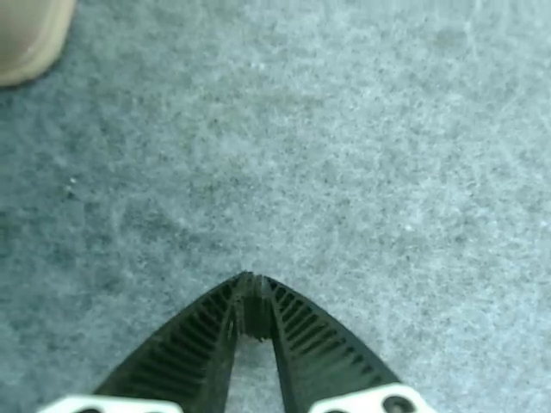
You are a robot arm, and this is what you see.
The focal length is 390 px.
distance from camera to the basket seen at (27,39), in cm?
11.3
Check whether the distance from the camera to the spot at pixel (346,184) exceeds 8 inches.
no
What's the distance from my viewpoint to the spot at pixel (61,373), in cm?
11.7
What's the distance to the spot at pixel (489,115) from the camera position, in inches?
5.5
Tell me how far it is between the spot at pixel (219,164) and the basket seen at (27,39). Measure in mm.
66
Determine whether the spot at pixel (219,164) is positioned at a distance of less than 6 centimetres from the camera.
no
